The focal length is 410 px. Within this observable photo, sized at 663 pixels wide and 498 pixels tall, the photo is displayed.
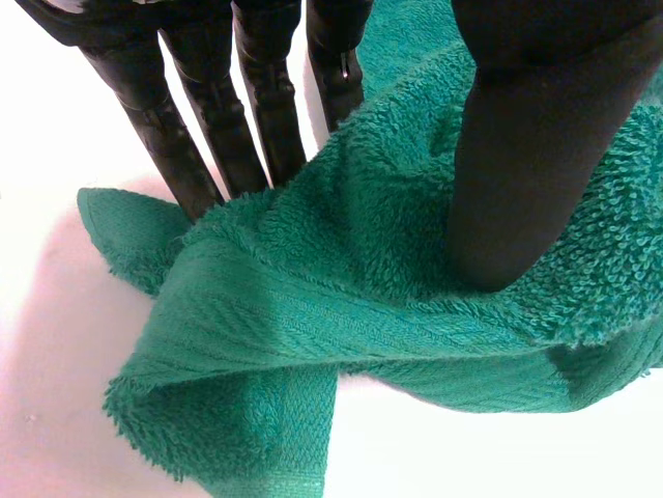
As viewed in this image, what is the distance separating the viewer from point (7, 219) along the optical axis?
18.3 centimetres
